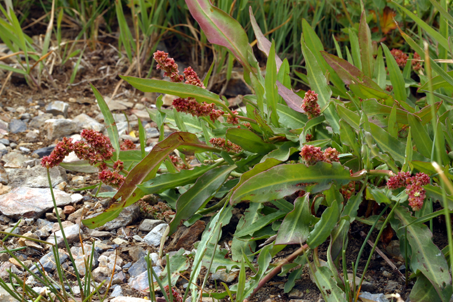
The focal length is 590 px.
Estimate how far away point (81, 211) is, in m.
0.494
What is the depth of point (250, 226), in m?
0.430
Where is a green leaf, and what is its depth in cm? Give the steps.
Location: (290, 181)
Opposite edges: (232, 194), (347, 170)
Apparent size = √((347 − 232)² + (194 − 170)²) = 117 px
Actual size ≈ 7.9 cm
Distance = focal length × actual size ÷ apparent size = 590 × 7.9 ÷ 117 = 39.8 cm
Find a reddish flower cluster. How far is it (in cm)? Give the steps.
Location: (89, 153)
Opposite edges: (56, 145), (123, 166)
Apparent size = √((123 − 56)² + (166 − 145)²) = 70 px
Actual size ≈ 5.0 cm
Distance = focal length × actual size ÷ apparent size = 590 × 5.0 ÷ 70 = 42.1 cm
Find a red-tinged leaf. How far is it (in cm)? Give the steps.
Location: (149, 170)
Opposite edges: (84, 224), (193, 134)
Apparent size = √((193 − 84)² + (224 − 134)²) = 141 px
Actual size ≈ 10.2 cm
Distance = focal length × actual size ÷ apparent size = 590 × 10.2 ÷ 141 = 42.7 cm
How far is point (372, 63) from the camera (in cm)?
53.2
